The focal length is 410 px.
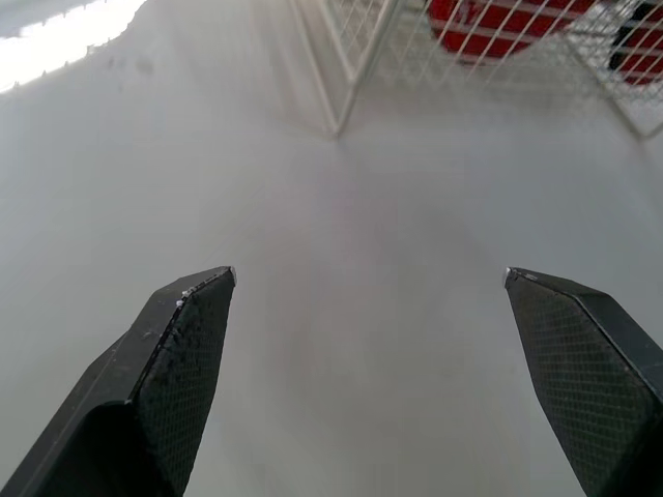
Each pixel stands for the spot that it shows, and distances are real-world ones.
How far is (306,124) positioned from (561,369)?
0.562 feet

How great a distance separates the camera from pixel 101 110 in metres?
0.18

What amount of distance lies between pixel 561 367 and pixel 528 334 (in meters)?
0.01

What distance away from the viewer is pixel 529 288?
0.09m

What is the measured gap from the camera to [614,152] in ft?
0.94

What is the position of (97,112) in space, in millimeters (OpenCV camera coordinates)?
(-105, -60, 180)

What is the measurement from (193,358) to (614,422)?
6.9 centimetres

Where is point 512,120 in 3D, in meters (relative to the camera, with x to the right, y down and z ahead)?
(0.118, -0.084, 0.269)

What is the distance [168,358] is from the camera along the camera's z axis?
0.06 m

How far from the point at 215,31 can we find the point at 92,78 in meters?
0.08

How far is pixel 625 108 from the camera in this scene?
1.011ft

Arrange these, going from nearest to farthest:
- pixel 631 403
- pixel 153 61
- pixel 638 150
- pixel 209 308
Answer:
1. pixel 631 403
2. pixel 209 308
3. pixel 153 61
4. pixel 638 150

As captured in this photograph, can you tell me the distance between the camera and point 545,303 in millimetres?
83

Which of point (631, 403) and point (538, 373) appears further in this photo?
point (538, 373)

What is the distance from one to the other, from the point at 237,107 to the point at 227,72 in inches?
1.01

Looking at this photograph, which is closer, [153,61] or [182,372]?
[182,372]

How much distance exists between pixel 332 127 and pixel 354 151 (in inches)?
0.74

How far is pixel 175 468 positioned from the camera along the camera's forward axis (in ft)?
0.21

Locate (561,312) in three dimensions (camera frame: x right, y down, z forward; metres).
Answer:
(0.043, 0.012, 0.077)

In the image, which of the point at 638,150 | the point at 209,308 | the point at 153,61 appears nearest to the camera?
the point at 209,308

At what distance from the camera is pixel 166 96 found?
19.6 centimetres

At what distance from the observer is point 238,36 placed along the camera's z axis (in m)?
0.23

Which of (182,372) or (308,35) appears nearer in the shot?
(182,372)
